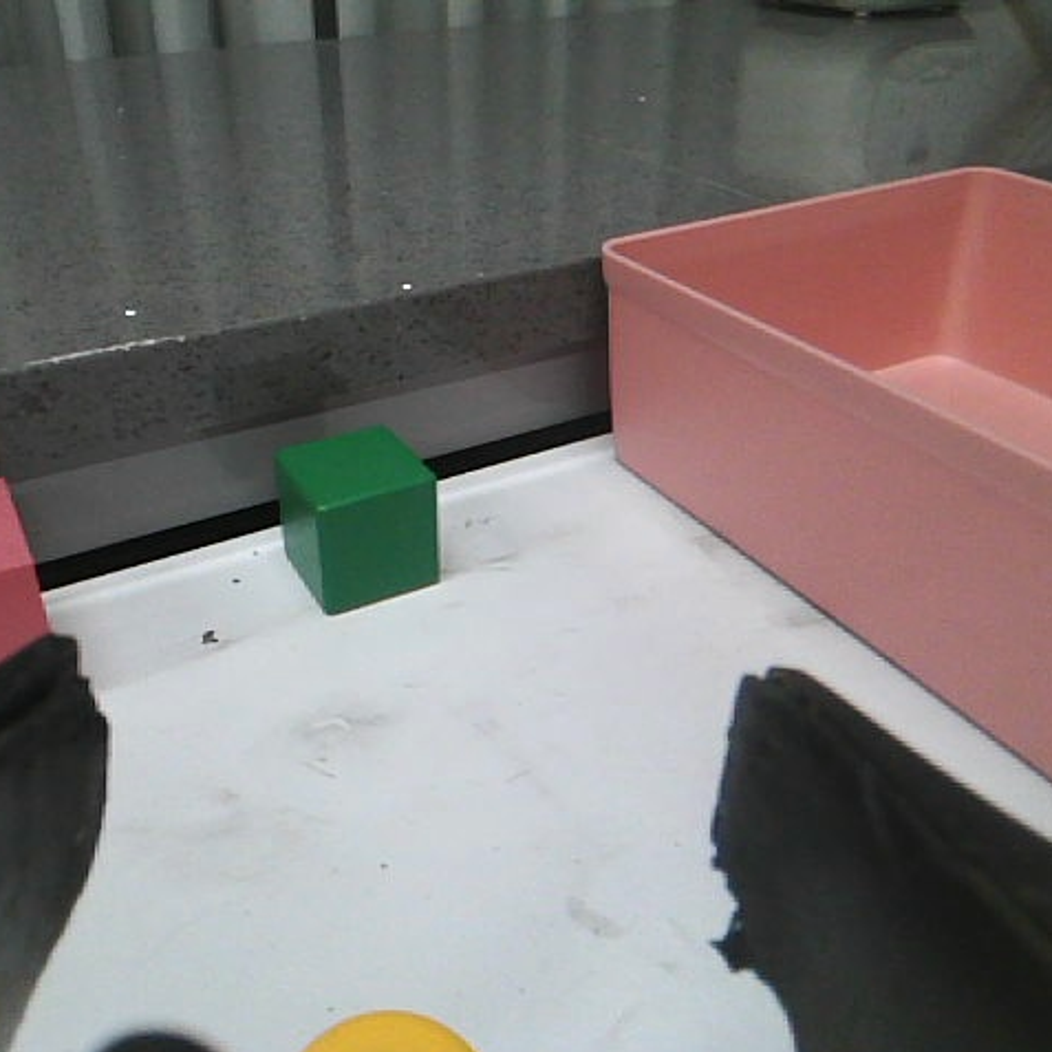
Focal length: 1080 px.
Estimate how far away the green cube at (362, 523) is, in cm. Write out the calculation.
Actual size ≈ 6.6 cm
Edge pixels: (341, 434), (380, 598)
Size in the image = sqrt((380 - 341)^2 + (598 - 434)^2) = 169 px
Distance = focal length * actual size / size in the image = 1080 * 6.6 / 169 = 42.2 cm
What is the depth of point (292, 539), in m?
0.423
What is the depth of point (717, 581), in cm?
41.9
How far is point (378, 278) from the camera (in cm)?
45.2
